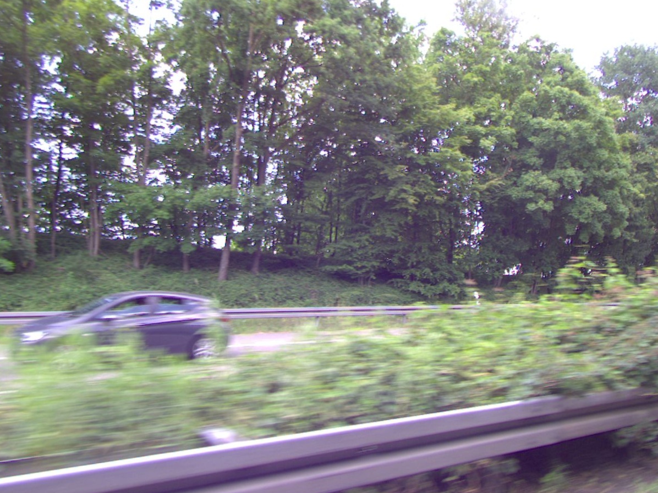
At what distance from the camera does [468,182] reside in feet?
83.9

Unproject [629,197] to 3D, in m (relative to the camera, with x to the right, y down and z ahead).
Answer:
(16.76, -2.60, 31.48)

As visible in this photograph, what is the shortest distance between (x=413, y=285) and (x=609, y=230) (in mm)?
11501

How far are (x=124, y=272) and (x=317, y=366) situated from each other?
17.9 metres

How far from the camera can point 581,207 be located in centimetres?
2689

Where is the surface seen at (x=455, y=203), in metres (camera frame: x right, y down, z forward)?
(5.42, -1.75, 23.80)

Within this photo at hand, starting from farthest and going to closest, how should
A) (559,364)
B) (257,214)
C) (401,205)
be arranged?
(401,205) → (257,214) → (559,364)

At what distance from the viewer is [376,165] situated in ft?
79.6

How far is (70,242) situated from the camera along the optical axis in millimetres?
20884

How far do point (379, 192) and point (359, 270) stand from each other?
11.6 ft

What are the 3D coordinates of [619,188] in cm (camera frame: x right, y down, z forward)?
(1491, -281, 2892)

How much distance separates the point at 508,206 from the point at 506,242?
71.7 inches

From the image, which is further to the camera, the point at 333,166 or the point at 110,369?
the point at 333,166

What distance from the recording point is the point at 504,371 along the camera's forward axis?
3.56m

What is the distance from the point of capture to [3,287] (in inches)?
655

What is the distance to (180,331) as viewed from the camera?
10.7 meters

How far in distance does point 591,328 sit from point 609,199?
1095 inches

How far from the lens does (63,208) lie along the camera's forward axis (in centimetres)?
2889

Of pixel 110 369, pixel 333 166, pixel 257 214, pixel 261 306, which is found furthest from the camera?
pixel 333 166

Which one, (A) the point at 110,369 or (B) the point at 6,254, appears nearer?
(A) the point at 110,369

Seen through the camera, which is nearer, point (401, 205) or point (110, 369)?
point (110, 369)

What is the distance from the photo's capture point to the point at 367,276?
83.2 feet

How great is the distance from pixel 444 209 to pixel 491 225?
5211 mm
